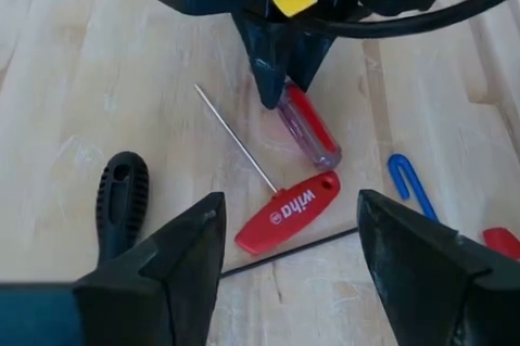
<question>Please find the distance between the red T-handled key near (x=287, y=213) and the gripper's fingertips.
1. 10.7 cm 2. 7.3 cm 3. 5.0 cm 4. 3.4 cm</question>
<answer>1</answer>
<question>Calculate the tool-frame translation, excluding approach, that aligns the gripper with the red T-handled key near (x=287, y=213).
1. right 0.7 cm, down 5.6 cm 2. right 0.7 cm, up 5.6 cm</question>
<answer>1</answer>
